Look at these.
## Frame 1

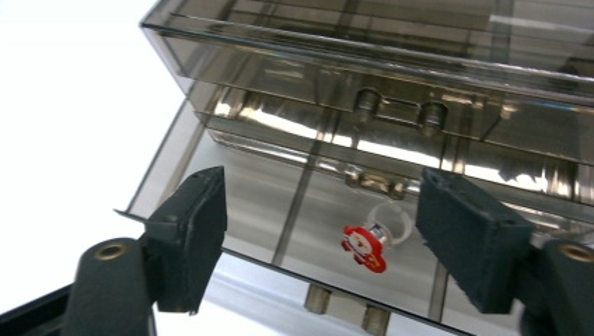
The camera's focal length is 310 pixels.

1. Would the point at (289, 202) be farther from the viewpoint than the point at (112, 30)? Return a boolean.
false
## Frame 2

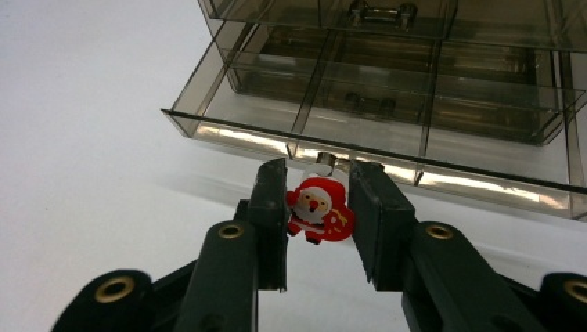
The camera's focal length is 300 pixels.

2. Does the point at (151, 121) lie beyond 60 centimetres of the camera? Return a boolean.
false
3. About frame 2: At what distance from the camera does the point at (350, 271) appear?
roughly 17.4 centimetres
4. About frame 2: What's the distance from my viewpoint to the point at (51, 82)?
roughly 30.7 centimetres
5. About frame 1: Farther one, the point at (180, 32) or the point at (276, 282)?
the point at (276, 282)
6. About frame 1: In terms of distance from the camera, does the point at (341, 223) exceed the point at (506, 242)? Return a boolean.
true
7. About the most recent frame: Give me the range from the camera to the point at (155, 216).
roughly 20.9 centimetres
